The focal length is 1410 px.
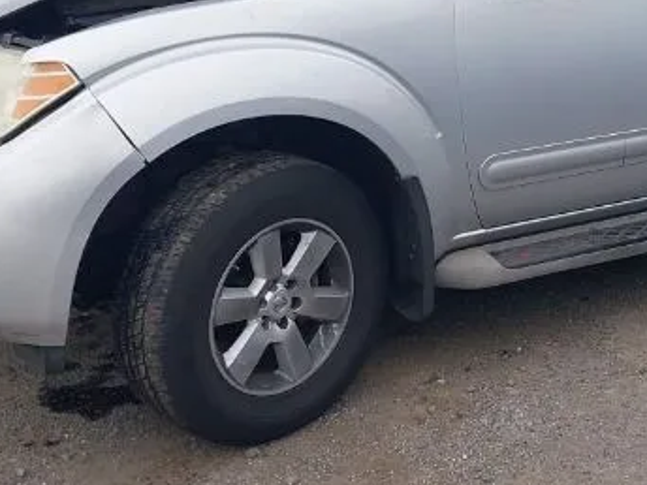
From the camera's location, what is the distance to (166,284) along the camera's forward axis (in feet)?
12.3

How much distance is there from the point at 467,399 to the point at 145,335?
1059 mm

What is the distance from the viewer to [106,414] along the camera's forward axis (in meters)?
4.35

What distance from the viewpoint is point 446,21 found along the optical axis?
409 cm

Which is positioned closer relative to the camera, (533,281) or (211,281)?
(211,281)

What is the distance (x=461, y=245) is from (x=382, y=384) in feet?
1.66

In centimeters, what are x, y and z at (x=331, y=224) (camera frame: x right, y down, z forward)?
(3, -5, 399)

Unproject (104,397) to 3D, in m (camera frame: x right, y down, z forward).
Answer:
(-0.66, 0.47, 4.47)

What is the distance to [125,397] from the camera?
4453 mm

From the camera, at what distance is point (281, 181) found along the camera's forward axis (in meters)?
3.87

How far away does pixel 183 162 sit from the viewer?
4.00m

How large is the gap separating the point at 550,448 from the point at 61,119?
1605mm

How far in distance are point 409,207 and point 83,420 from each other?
3.78 ft

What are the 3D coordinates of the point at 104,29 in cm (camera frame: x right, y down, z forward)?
(-58, -57, 378)

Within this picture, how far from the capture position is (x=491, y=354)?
4.61 meters

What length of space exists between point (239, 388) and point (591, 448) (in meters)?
0.99

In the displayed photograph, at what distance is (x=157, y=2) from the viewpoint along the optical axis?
425 cm

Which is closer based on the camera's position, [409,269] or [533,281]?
[409,269]

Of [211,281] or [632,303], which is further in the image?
[632,303]

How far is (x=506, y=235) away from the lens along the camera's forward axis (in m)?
4.39

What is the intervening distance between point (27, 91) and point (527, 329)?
1.92m
